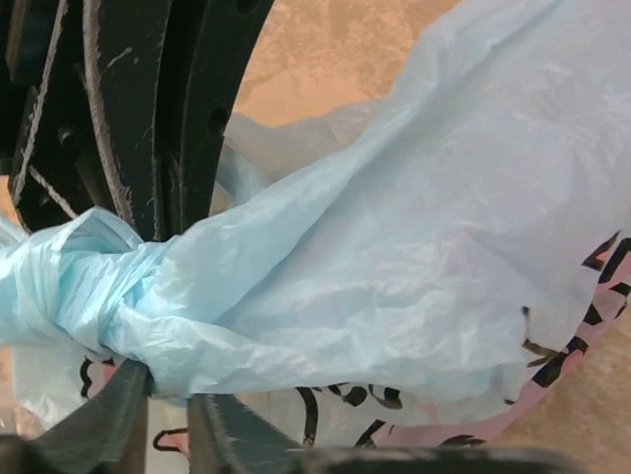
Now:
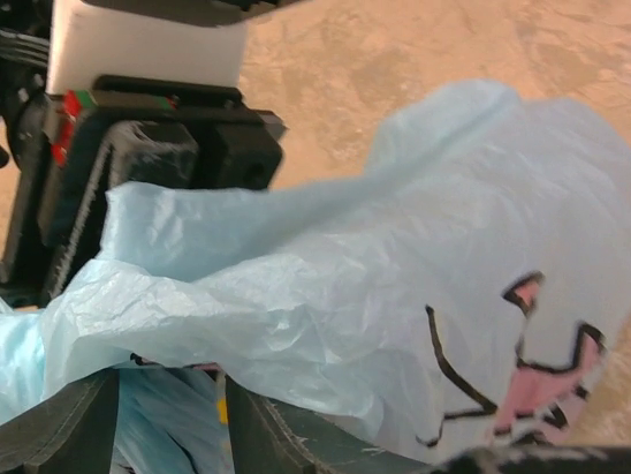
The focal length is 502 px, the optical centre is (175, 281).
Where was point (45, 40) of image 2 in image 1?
out of view
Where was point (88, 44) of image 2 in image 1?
out of view
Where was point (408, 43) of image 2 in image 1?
out of view
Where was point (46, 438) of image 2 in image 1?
on the gripper
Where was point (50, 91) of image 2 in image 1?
out of view
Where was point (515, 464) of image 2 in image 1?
on the gripper
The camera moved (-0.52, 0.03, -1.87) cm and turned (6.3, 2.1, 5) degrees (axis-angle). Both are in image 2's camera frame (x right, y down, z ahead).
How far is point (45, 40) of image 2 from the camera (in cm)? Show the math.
Same point in image 1: out of view, so can't triangulate
Estimated depth ≈ 17.3 cm
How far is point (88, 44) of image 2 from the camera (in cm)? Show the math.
Same point in image 1: out of view, so can't triangulate
Estimated depth ≈ 12.4 cm
